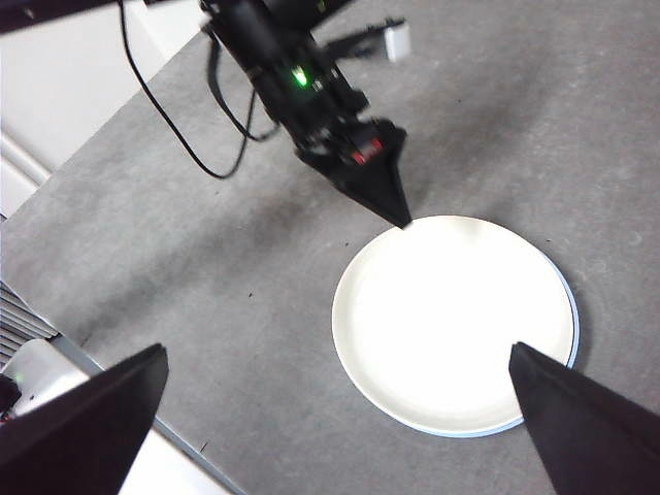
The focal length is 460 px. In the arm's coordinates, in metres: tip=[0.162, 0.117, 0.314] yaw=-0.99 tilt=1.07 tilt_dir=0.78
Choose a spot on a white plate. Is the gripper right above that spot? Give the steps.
White plate: pixel (454, 321)
Where the gripper would land: below the image
Gap right in the image ≈ 0.013 m
Gap up in the image ≈ 0.155 m
Image right, in the arm's axes = (cos(yaw), sin(yaw)) = (cos(-0.99), sin(-0.99)) = (0.549, -0.836)
Image up, in the arm's axes = (-sin(yaw), cos(yaw)) = (0.836, 0.549)
Move = gap right · image right + gap up · image up = 0.013 · (0.549, -0.836) + 0.155 · (0.836, 0.549) = (0.137, 0.074) m
Goal = tip + move = (0.162, 0.117) + (0.137, 0.074) = (0.299, 0.191) m
Length of the move = √(0.137² + 0.074²) = 0.156 m
Lined up (within 0.02 m)? 0.156 ≥ 0.02, so no
